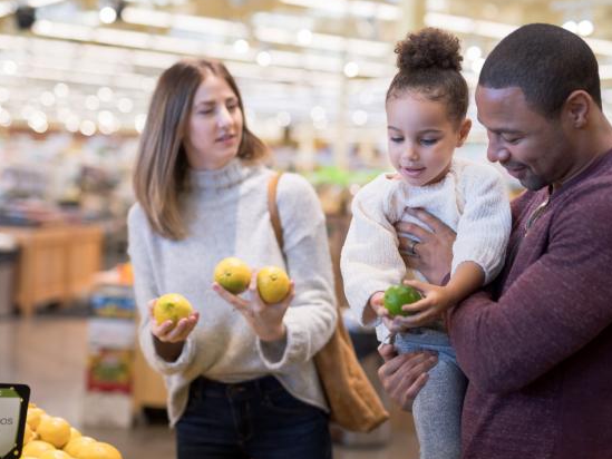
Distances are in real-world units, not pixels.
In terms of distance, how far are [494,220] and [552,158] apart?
0.78ft

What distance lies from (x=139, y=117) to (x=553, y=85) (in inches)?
1193

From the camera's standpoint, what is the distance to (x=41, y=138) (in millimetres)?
31087

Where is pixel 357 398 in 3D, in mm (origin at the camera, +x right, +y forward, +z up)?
(136, 2620, -447)

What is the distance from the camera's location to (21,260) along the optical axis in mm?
12523

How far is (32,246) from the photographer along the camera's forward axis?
41.2 ft

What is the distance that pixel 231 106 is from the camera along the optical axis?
265cm

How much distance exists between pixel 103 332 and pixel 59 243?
22.2ft

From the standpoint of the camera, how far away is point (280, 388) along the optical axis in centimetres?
255

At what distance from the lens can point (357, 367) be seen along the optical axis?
271cm

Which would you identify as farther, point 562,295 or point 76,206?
point 76,206

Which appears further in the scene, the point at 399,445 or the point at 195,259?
the point at 399,445

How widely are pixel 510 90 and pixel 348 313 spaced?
4887mm

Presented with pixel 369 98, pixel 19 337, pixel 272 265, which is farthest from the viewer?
pixel 369 98

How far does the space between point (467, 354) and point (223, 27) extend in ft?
57.1

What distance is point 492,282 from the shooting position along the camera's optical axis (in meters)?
1.75

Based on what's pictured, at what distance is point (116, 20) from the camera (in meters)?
10.8

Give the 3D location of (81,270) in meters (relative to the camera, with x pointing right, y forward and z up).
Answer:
(-3.28, 14.54, -0.59)

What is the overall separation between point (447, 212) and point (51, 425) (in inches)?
41.7

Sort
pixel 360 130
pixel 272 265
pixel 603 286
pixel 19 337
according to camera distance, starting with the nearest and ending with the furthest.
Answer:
1. pixel 603 286
2. pixel 272 265
3. pixel 19 337
4. pixel 360 130

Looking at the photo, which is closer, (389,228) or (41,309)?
(389,228)

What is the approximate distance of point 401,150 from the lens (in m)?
1.87

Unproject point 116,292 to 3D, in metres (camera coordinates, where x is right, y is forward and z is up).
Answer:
(-1.37, 7.16, -0.45)
